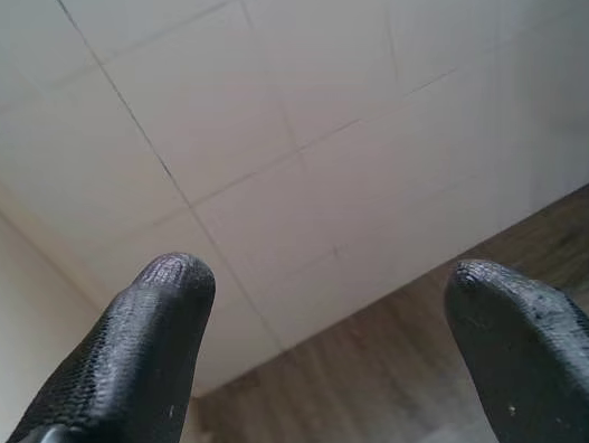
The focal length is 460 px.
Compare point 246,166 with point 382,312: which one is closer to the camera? Point 246,166 is closer.
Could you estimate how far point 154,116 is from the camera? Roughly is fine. The depth is 661 millimetres.
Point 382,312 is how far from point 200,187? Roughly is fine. It comes to 524 millimetres.
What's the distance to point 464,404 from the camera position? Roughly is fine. Around 850 millimetres.
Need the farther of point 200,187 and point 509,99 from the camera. The farther one is point 509,99.
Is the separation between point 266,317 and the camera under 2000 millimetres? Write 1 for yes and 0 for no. 1
